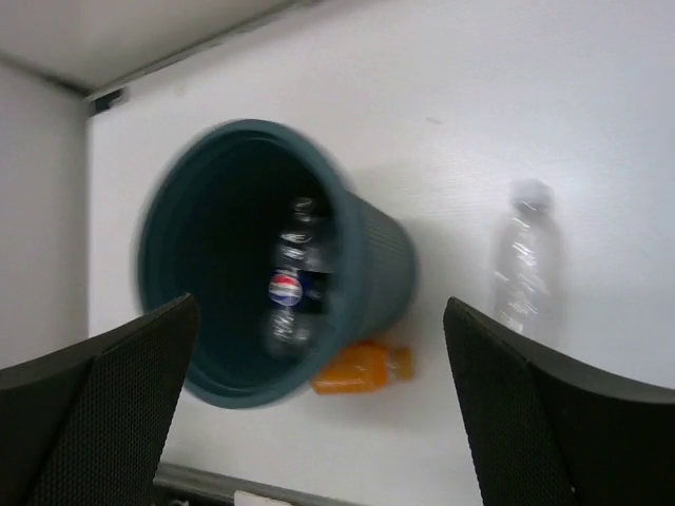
Along the tool axis, the dark teal round plastic bin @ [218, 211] sits beyond the tool tip by 9.2 inches.
The gap between the jaw tips and the orange bottle is about 13.3 inches.
The side-to-side move that centers the gripper on the dark teal round plastic bin is 4.8 inches to the left.
